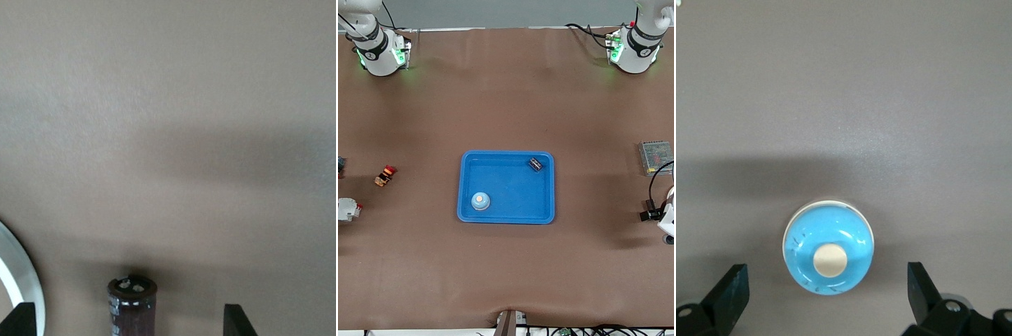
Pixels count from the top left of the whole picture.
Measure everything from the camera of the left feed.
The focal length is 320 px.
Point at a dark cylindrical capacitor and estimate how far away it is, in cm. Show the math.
Location: (131, 331)
Edges: (111, 332), (154, 332)
Size in the image = 154 - 111 = 43 px
Real size: about 2.5 cm
Depth = focal length * real size / size in the image = 320 * 2.5 / 43 = 18.6 cm
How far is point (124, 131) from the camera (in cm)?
18.4
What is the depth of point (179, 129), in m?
0.180
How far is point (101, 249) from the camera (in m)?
0.200
